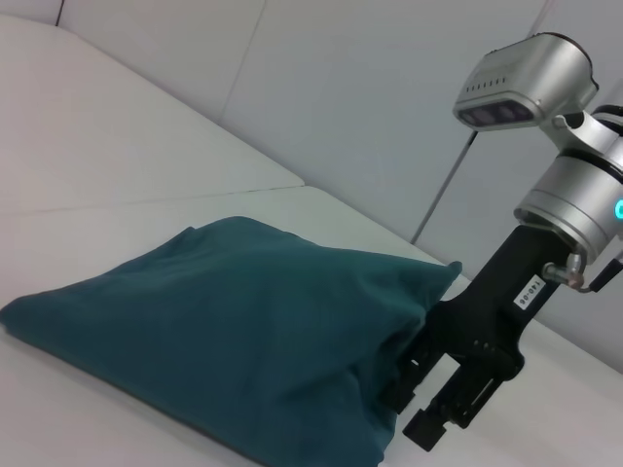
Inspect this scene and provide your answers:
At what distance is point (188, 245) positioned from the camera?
529 millimetres

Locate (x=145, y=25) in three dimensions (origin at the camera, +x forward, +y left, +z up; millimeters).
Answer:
(1040, 277, 368)

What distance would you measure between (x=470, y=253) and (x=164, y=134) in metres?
0.455

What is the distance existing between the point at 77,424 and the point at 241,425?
9.4cm

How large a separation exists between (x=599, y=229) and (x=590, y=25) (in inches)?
18.10

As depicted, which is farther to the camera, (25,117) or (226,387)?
(25,117)

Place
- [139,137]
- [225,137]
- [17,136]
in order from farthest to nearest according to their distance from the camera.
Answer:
1. [225,137]
2. [139,137]
3. [17,136]

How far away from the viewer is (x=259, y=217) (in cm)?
69.1

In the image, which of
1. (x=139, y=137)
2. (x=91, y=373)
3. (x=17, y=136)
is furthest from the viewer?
(x=139, y=137)

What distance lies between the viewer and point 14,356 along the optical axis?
0.330 meters

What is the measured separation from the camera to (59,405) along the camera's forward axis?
313mm

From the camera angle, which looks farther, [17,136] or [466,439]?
[17,136]

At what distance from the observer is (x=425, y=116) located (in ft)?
2.716

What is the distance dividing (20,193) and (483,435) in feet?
1.392

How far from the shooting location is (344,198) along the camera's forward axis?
2.975 feet

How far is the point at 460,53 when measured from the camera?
31.17 inches

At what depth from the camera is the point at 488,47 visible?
0.773 meters

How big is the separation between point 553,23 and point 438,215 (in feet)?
0.917

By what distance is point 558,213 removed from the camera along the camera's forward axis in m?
0.365

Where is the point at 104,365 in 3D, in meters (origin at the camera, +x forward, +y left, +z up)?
(0.352, 0.118, -0.076)

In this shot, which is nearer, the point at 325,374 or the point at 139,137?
the point at 325,374

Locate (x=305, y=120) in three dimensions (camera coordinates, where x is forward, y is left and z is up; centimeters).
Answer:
(92.2, 0.0, 18.2)

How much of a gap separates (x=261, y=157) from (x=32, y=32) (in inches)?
17.43
